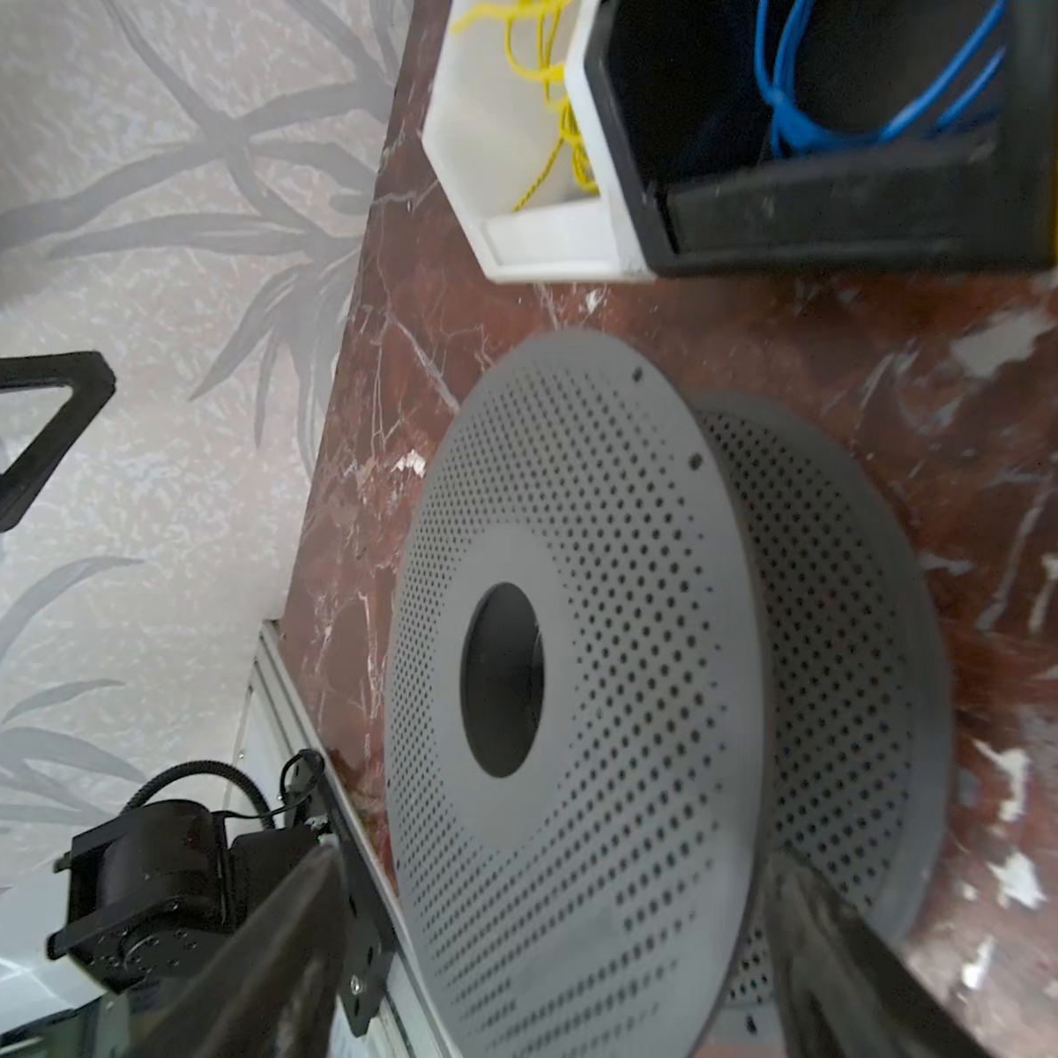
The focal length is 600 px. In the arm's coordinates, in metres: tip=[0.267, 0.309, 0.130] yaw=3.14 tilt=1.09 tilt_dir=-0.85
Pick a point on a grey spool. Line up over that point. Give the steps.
Grey spool: at (577, 831)
Where the gripper would land: (662, 845)
Gap right in the image ≈ -0.027 m
Gap up in the image ≈ -0.002 m
Image right, in the arm's axes = (cos(yaw), sin(yaw)) = (cos(3.14), sin(3.14)) = (-1.000, 0.002)
Image up, in the arm's axes = (-sin(yaw), cos(yaw)) = (-0.002, -1.000)
Move = gap right × image right + gap up × image up = -0.027 × (-1.000, 0.002) + (-0.002) × (-0.002, -1.000) = (0.027, 0.002) m
Goal = tip + move = (0.267, 0.309) + (0.027, 0.002) = (0.294, 0.311) m
Length of the move = √(0.027² + 0.002²) = 0.027 m
Lined up to begin with (within 0.02 m)? 0.027 ≥ 0.02, so no
